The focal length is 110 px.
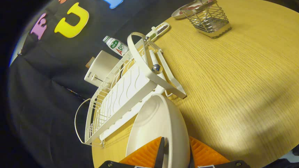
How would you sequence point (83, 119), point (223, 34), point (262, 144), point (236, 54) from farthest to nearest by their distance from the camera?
point (83, 119) → point (223, 34) → point (236, 54) → point (262, 144)

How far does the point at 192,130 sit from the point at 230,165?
0.120 meters

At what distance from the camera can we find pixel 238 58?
0.506 ft

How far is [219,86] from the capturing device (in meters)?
0.164

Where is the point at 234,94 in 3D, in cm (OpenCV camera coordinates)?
(12.6, 1.7, 13.6)

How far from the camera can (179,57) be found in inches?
11.41

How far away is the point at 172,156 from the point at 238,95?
0.451 ft

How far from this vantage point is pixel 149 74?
0.478ft

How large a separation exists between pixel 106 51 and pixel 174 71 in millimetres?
710

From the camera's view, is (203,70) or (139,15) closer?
(203,70)

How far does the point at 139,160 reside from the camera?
79mm

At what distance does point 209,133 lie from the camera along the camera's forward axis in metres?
0.137

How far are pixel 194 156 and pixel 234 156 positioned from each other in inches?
3.04

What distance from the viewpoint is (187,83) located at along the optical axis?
22.4 centimetres

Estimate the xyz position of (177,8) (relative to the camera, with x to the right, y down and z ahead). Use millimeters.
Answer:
(156, -642, 635)

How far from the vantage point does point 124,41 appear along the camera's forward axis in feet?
2.560

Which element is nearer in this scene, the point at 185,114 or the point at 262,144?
the point at 262,144
